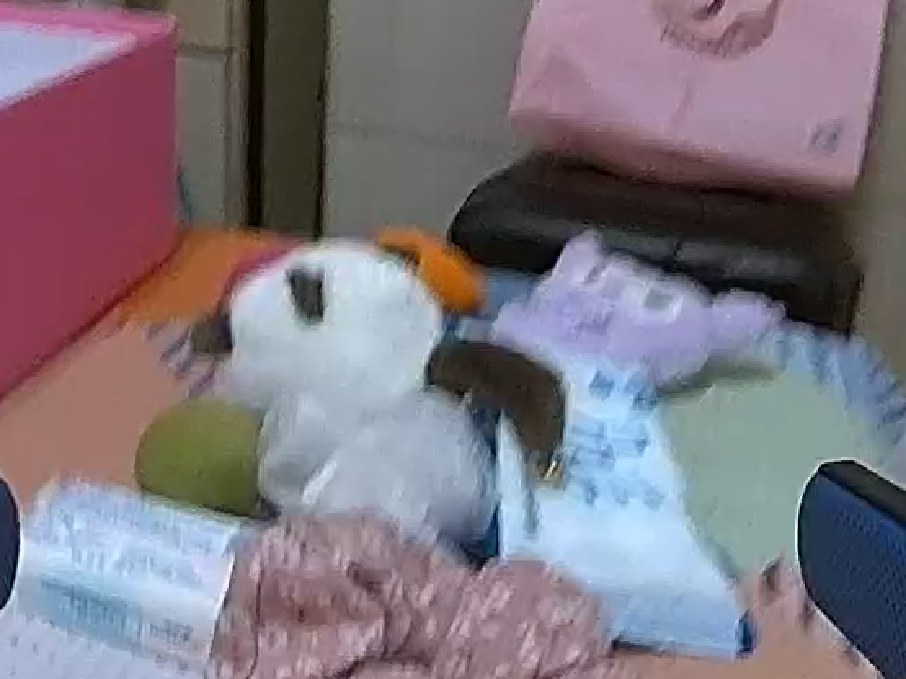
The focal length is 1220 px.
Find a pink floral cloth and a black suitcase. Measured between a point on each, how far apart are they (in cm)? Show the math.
Pink floral cloth: pixel (382, 674), depth ≈ 24.7 cm
Black suitcase: pixel (781, 247), depth ≈ 98.6 cm
Difference in the image plane ≈ 33.0 cm
Depth difference = 98.6 - 24.7 = 73.9 cm
Total distance = sqrt(difference in the image plane^2 + depth difference^2) = sqrt(33.0^2 + 73.9^2) = 80.9 cm
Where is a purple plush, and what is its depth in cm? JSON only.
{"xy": [608, 307], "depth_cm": 45.2}
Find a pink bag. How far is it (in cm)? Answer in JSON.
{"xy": [709, 26], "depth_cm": 102.3}
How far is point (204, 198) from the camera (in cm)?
150.3
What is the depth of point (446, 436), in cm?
33.8
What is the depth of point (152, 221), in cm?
53.3
